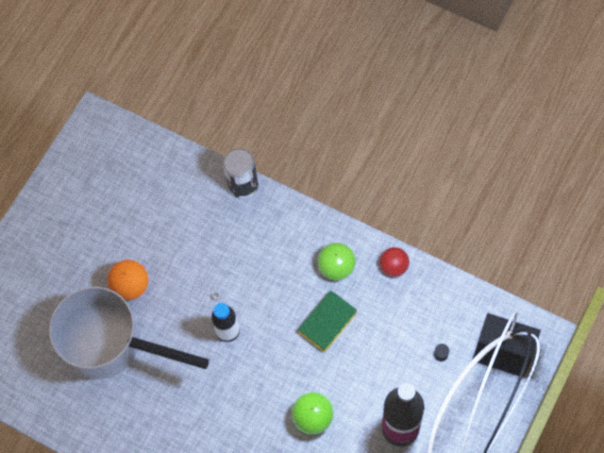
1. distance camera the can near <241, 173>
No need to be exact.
~9 ft.
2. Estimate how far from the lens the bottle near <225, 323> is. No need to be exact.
~8 ft.
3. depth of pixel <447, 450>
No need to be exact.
~8 ft.
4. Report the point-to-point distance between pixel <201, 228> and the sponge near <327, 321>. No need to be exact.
~1 ft.
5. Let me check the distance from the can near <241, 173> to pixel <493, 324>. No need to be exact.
~2 ft.
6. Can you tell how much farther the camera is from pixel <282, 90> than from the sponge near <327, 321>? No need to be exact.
~3 ft.
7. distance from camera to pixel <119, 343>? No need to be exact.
~9 ft.
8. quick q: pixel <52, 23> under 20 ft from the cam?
Yep.
